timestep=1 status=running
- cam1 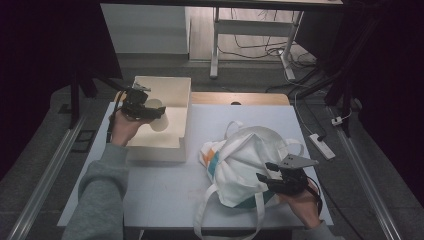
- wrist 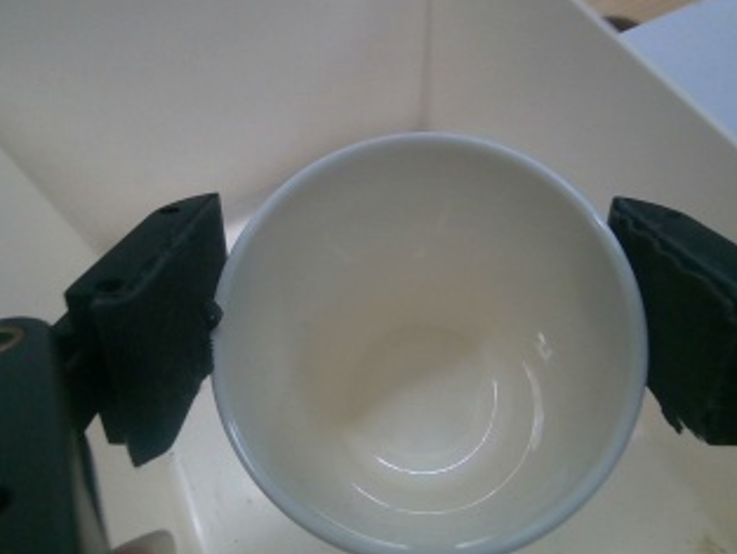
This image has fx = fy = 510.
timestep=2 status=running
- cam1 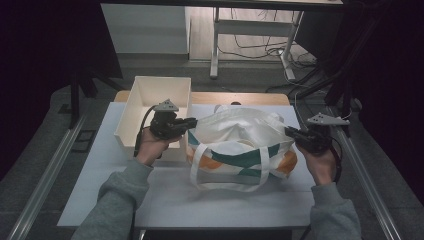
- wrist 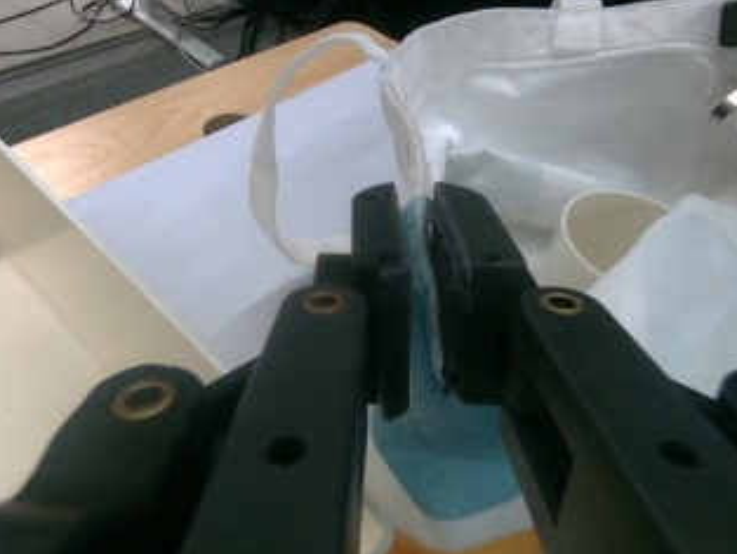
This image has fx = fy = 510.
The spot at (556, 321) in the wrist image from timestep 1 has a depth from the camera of 10.3 cm.
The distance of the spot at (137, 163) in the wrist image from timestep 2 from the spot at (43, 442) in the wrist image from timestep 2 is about 22.4 cm.
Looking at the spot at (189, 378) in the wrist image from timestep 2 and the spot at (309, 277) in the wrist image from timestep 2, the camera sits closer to the spot at (189, 378) in the wrist image from timestep 2.
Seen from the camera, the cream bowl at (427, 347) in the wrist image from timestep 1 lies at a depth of 12.7 cm.
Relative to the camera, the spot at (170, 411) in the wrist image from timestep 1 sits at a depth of 8.3 cm.
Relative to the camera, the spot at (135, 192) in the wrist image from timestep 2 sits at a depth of 34.7 cm.
